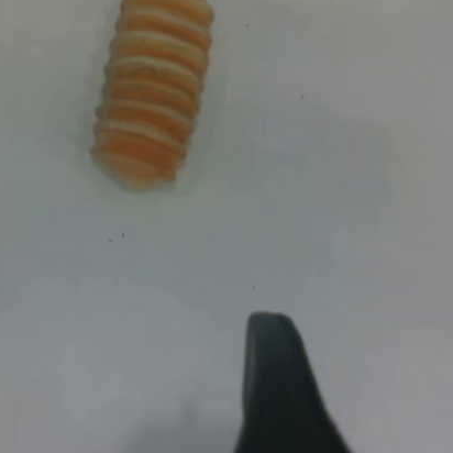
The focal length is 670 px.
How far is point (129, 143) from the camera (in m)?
0.39
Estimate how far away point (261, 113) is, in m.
0.45
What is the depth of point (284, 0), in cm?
47.8
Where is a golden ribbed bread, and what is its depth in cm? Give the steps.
Location: (154, 73)
Edges: (105, 70), (200, 90)
Size in the image = sqrt((200 - 105)**2 + (90 - 70)**2) = 97 px
True size ~ 6.1 cm
Depth = focal length * true size / size in the image = 670 * 6.1 / 97 = 42.1 cm
